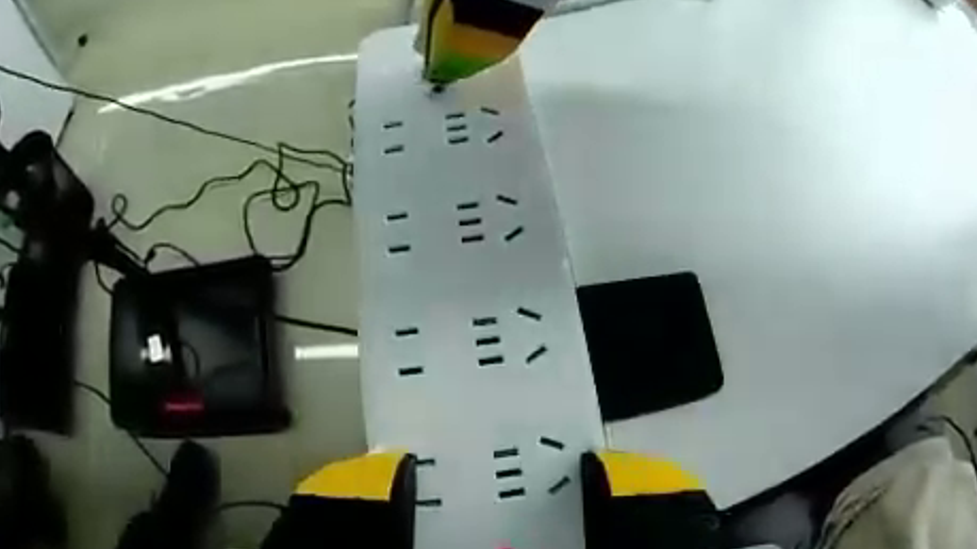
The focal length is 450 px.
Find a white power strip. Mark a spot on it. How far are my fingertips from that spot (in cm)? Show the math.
Where the fingertips would meet: pixel (482, 420), depth ~ 12.4 cm
White power strip: pixel (475, 375), depth ~ 13.4 cm
Forward = object depth - fingertip depth = 13.4 - 12.4 = 1.0 cm
Right of the fingertips ~ -0.2 cm
Down from the fingertips ~ -1.1 cm
Straight-line distance = sqrt(forward**2 + right**2 + down**2) = sqrt(1.0**2 + (-0.2)**2 + (-1.1)**2) = 1.5 cm
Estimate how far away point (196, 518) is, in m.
0.662
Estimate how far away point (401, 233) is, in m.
0.153
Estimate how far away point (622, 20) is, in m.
0.237
